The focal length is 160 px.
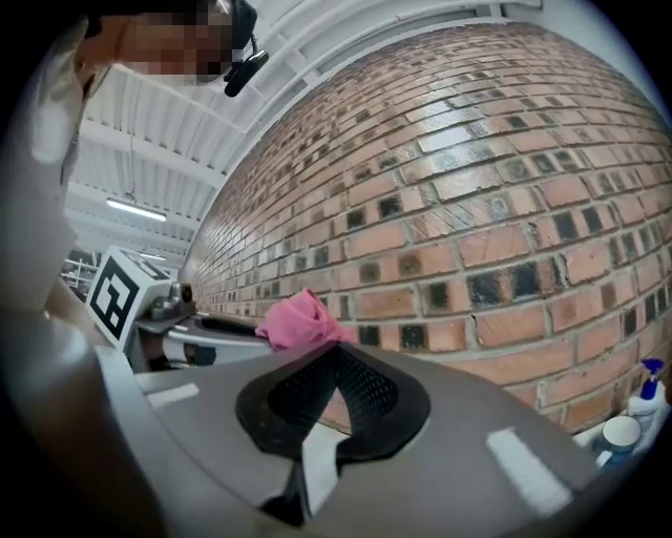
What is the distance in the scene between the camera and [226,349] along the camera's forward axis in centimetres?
10.8

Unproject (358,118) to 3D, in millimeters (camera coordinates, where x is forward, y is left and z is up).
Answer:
(399, -70, 475)

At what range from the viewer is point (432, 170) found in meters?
0.253

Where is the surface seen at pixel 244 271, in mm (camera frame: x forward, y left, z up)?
(634, 403, -26)

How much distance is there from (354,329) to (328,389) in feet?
0.710

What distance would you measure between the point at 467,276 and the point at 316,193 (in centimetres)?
41.2

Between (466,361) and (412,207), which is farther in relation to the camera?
(412,207)

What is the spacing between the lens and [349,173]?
1.228 ft

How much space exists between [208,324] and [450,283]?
1.071ft

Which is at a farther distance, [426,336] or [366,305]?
[366,305]

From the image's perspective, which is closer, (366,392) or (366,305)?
(366,392)

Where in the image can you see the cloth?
(301, 318)

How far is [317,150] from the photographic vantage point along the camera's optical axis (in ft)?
1.580

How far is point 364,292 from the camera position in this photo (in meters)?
0.296

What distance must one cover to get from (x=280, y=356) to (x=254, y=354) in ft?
0.247

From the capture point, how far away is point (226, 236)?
92.3cm

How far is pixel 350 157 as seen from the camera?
1.259 feet

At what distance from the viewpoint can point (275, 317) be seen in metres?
0.131
